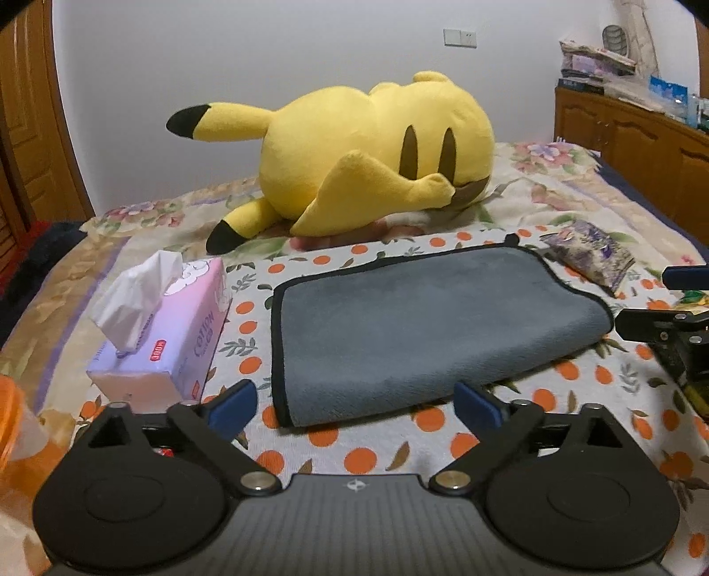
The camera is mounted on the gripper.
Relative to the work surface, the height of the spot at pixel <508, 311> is 1.6 cm.
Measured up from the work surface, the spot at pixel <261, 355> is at 0.0 cm.
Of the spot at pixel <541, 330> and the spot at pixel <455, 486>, the spot at pixel <541, 330> is lower.
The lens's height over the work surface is 19.6 cm.
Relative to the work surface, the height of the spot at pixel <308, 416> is 1.7 cm.
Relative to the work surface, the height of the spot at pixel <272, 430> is 0.0 cm.
